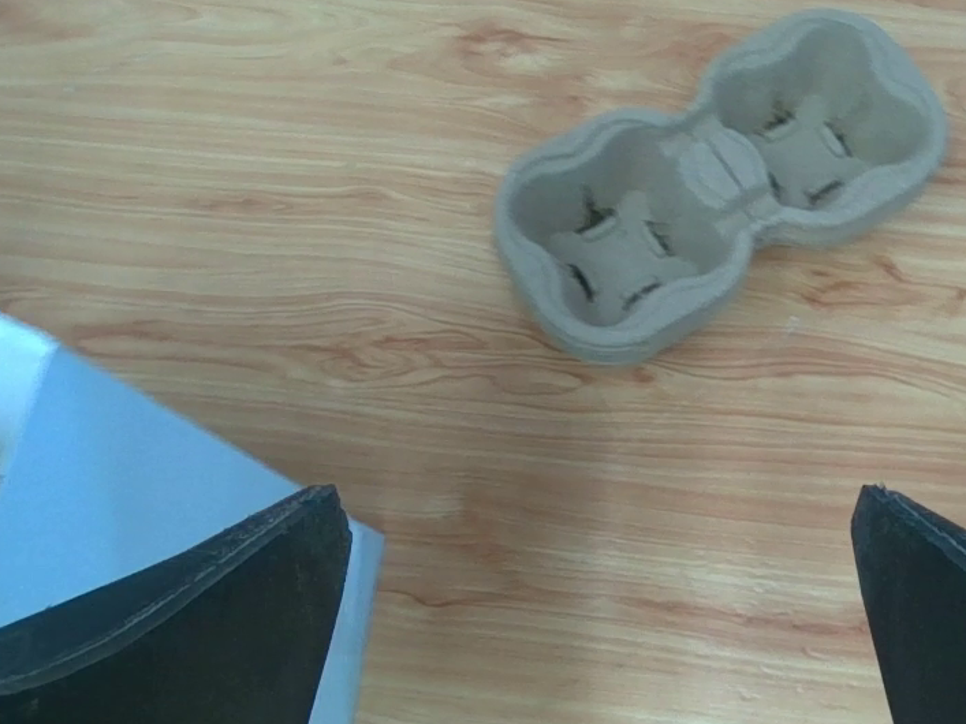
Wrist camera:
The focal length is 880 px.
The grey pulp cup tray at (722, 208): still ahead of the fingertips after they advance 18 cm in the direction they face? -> yes
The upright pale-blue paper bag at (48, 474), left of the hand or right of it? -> left
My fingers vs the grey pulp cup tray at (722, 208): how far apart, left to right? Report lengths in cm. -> 5.4 cm to the right
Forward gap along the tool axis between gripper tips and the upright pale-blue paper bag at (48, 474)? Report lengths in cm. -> 2.5 cm
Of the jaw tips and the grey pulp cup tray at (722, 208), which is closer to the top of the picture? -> the grey pulp cup tray at (722, 208)
